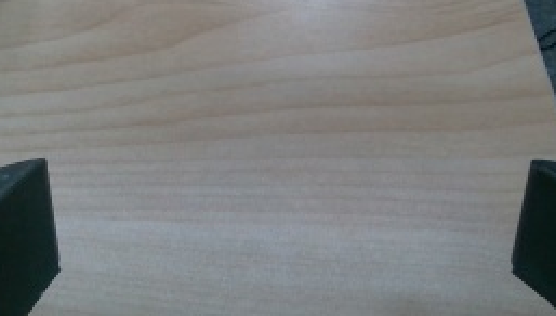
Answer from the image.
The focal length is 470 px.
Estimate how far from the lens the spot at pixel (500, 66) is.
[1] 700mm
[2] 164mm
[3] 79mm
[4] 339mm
2
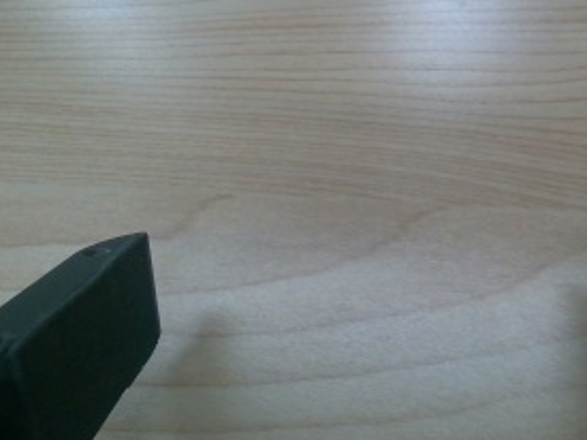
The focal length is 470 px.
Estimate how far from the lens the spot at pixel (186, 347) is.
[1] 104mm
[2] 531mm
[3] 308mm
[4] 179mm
1
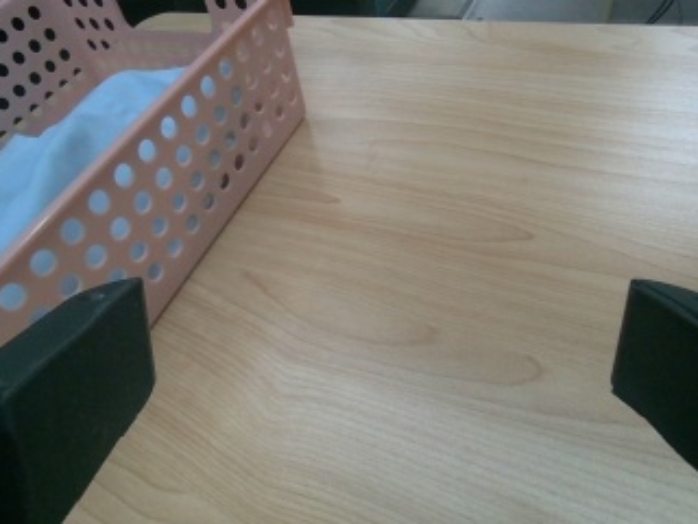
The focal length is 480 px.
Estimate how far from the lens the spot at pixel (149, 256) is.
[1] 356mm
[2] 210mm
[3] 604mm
2
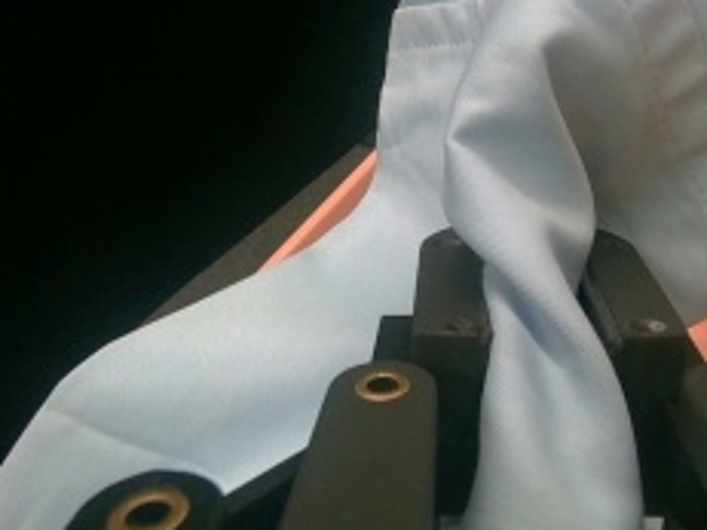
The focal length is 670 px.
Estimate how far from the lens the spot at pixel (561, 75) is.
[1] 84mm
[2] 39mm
1
